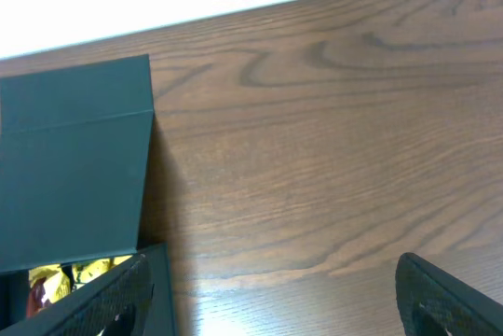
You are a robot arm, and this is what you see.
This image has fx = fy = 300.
side offset the lid at pixel (60, 191) (centimetres; use signs: + is left): 23.1
depth at the lid at pixel (60, 191) (centimetres): 32.9
